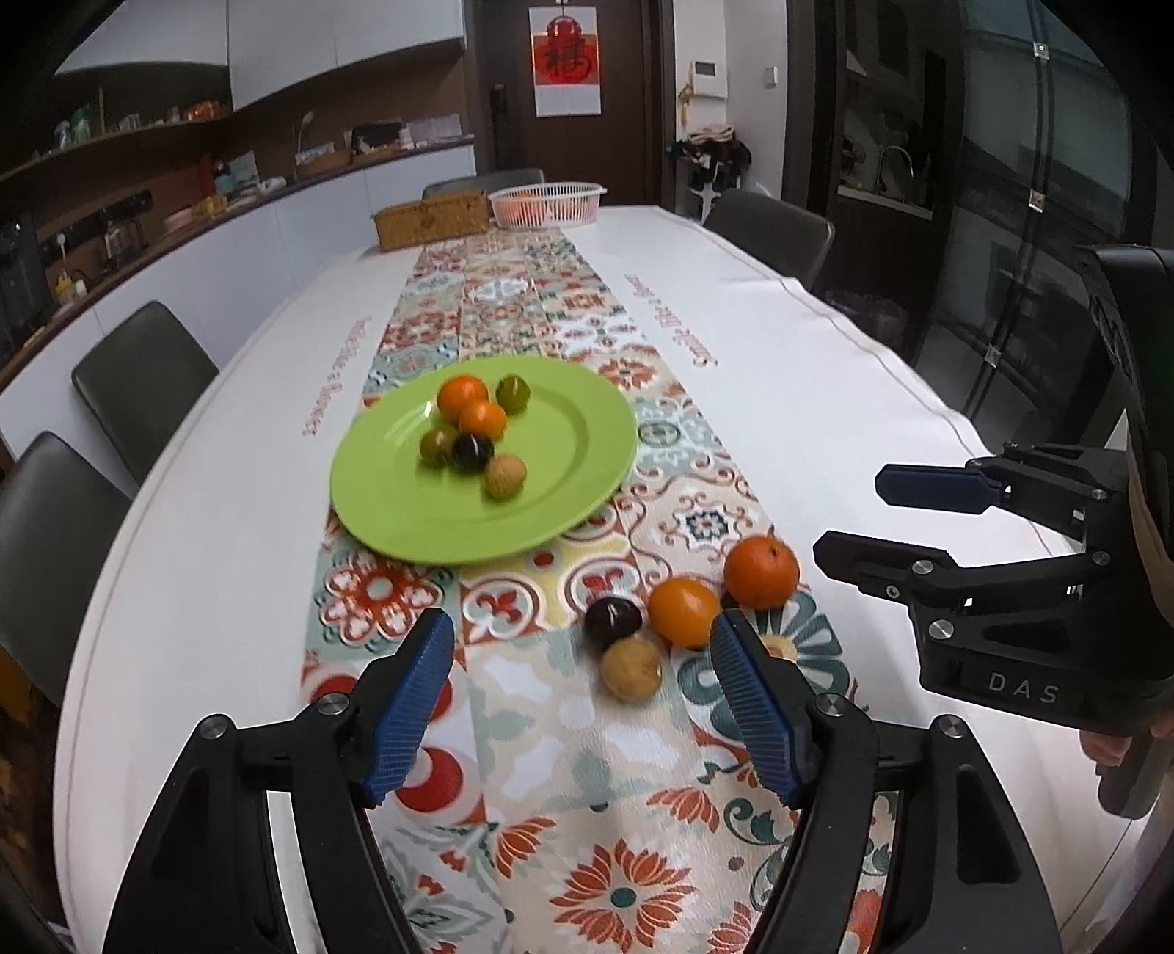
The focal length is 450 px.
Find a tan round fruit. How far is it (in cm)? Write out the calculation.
Location: (629, 667)
Edge pixels: (599, 669), (661, 669)
Size in the image = 661 − 599 = 62 px
True size ≈ 2.7 cm
Distance from the camera = focal length × true size ÷ size in the image = 450 × 2.7 ÷ 62 = 19.6 cm
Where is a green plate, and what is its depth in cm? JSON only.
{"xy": [409, 511], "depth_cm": 27.5}
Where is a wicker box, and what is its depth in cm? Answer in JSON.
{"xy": [458, 213], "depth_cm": 81.3}
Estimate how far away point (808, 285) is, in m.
0.571
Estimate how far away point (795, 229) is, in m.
0.585
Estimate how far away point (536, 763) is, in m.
0.177
